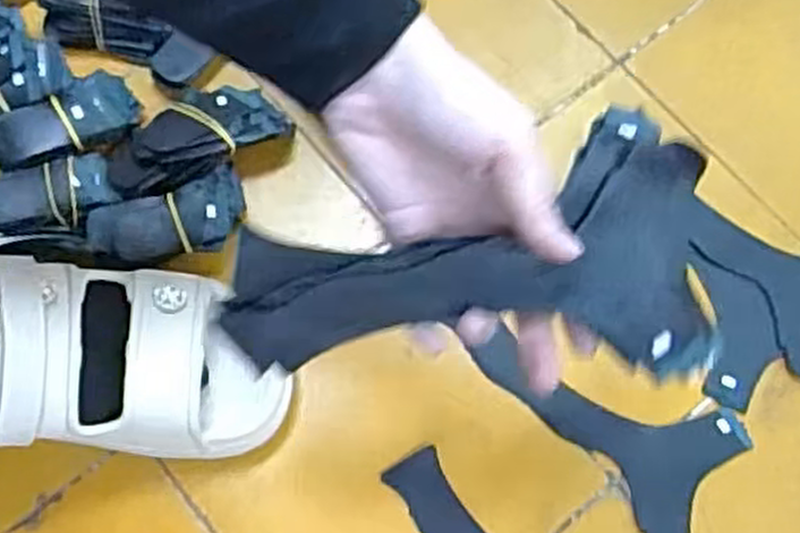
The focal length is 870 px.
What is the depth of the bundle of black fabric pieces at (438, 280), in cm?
36.8
